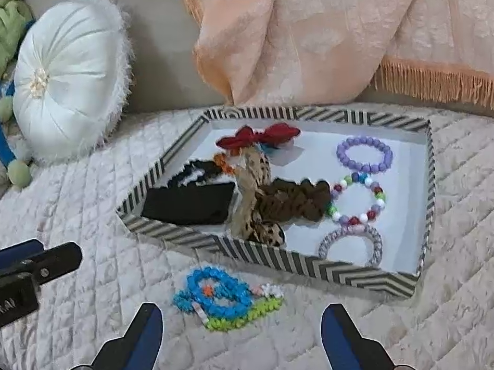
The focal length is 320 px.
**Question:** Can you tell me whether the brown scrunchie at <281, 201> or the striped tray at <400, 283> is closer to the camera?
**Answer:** striped tray

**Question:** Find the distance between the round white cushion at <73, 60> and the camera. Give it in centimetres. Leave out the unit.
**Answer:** 50.3

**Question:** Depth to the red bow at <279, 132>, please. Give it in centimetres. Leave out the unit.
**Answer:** 38.5

